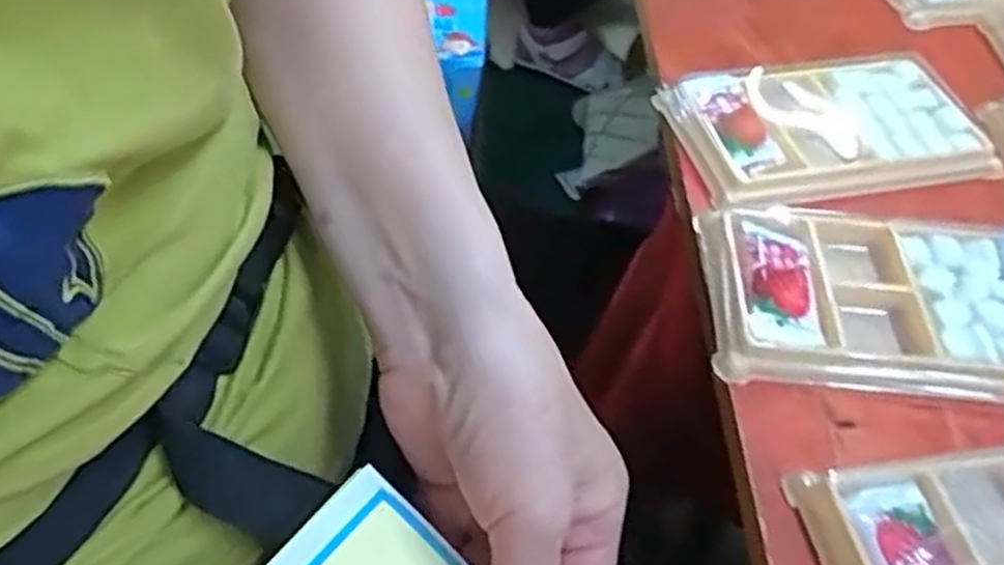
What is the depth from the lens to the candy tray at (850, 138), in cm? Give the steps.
Edges: (677, 143), (970, 115)
Real span across the line of sight ≈ 13.5 cm
Apparent span = √((970 − 677)² + (143 − 115)²) = 294 px
Focal length ≈ 830 px
Distance from the camera = focal length × real span / apparent span = 830 × 13.5 / 294 = 38.1 cm
